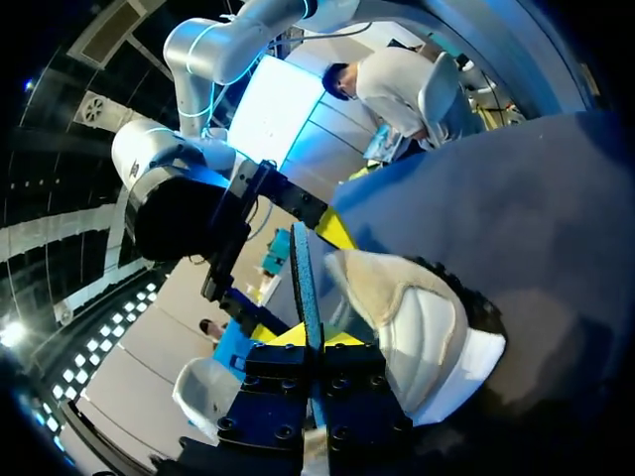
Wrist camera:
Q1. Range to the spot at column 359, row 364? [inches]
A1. 2.8 in.

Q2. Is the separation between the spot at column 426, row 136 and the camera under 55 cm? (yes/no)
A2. No.

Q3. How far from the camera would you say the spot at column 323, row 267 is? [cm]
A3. 54.3 cm.

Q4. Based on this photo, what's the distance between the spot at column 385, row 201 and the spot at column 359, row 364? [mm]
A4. 370 mm.

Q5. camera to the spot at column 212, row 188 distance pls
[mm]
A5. 143 mm.

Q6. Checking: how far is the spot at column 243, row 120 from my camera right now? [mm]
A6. 1625 mm.

